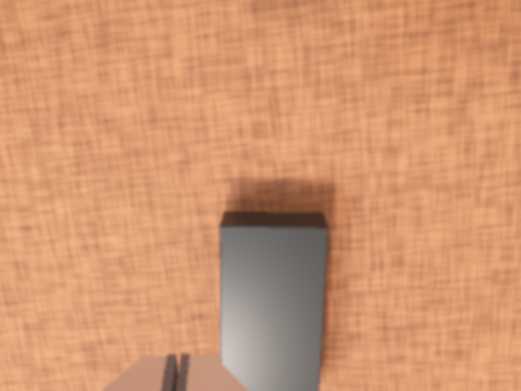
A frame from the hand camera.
<question>How much distance separates the camera from the block located at (x=273, y=305)? In cm, please.</question>
<answer>about 20.4 centimeters</answer>
<question>Please report the distance between the lens and point (x=502, y=319). In cm, please.</question>
<answer>about 22.6 centimeters</answer>
<question>Using depth, how far is point (x=407, y=310) from the block located at (x=273, y=305)? In cm, please.</question>
<answer>about 5.8 centimeters</answer>
<question>Point (x=421, y=24) closer than 41 centimeters to the lens? Return a boolean.</question>
<answer>true</answer>
<question>distance from camera to point (x=245, y=118)? In cm, please.</question>
<answer>about 21.1 centimeters</answer>
